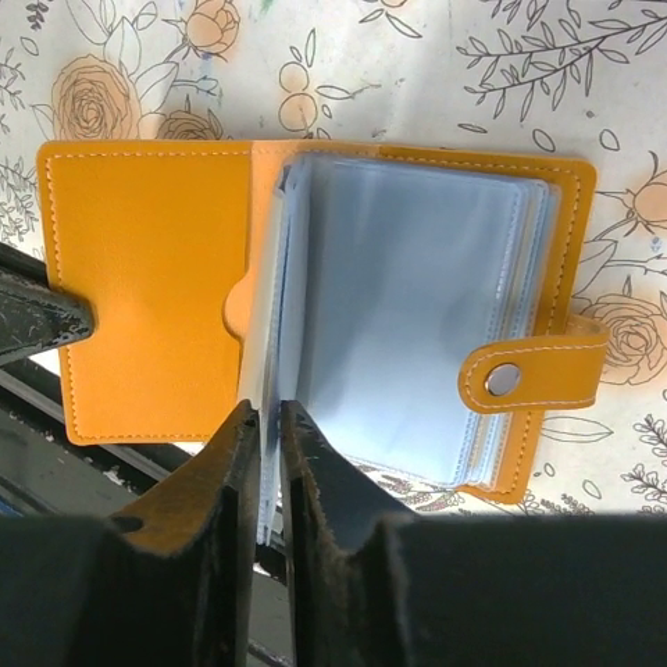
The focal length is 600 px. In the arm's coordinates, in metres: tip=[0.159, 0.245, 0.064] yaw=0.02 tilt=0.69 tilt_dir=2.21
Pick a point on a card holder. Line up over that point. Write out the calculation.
Card holder: at (157, 207)
Spot straight below the gripper: (279, 405)
Offset right in the picture ≈ -0.045 m
Offset up in the picture ≈ 0.046 m
Picture right, in the arm's axes = (cos(yaw), sin(yaw)) = (cos(0.02), sin(0.02)) = (1.000, 0.020)
Picture up, in the arm's axes = (-sin(yaw), cos(yaw)) = (-0.020, 1.000)
Move = offset right · picture right + offset up · picture up = -0.045 · (1.000, 0.020) + 0.046 · (-0.020, 1.000) = (-0.046, 0.045) m
Goal = tip + move = (0.159, 0.245) + (-0.046, 0.045) = (0.113, 0.290) m
Distance to move = √((-0.046)² + 0.045²) = 0.064 m
Lined up before the move (within 0.02 m)? 0.064 ≥ 0.02, so no
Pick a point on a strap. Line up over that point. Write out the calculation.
Strap: at (542, 368)
Spot straight below the gripper: (279, 405)
Offset right in the picture ≈ 0.060 m
Offset up in the picture ≈ 0.010 m
Picture right, in the arm's axes = (cos(yaw), sin(yaw)) = (cos(0.02), sin(0.02)) = (1.000, 0.020)
Picture up, in the arm's axes = (-sin(yaw), cos(yaw)) = (-0.020, 1.000)
Move = offset right · picture right + offset up · picture up = 0.060 · (1.000, 0.020) + 0.010 · (-0.020, 1.000) = (0.060, 0.011) m
Goal = tip + move = (0.159, 0.245) + (0.060, 0.011) = (0.219, 0.256) m
Distance to move = √(0.060² + 0.011²) = 0.061 m
Lined up before the move (within 0.02 m)? 0.061 ≥ 0.02, so no
